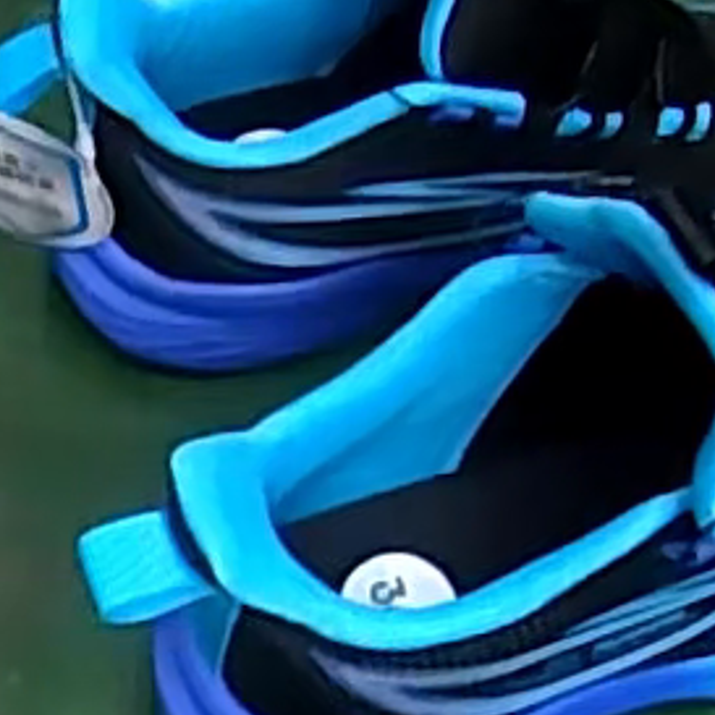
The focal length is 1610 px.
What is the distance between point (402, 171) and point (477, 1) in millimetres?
44

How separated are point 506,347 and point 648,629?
6.4 centimetres

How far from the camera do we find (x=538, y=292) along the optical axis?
0.332 m

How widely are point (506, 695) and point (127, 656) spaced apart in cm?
9.9

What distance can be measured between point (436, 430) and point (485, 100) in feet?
0.246

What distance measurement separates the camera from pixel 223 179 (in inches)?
14.20

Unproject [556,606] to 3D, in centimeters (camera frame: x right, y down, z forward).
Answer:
(3.7, 4.6, 30.5)

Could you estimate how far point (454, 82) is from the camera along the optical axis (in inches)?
13.47

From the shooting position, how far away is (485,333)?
13.13 inches

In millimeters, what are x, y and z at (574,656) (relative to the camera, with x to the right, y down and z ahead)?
(43, 59, 328)

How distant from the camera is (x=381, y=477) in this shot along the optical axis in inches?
14.59

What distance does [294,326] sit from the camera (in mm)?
405

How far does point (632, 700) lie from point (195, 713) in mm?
95

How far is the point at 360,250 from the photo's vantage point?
0.388m

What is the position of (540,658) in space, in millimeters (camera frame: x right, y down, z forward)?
(36, 59, 322)

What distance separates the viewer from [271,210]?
369mm

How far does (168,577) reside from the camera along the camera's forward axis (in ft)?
0.943
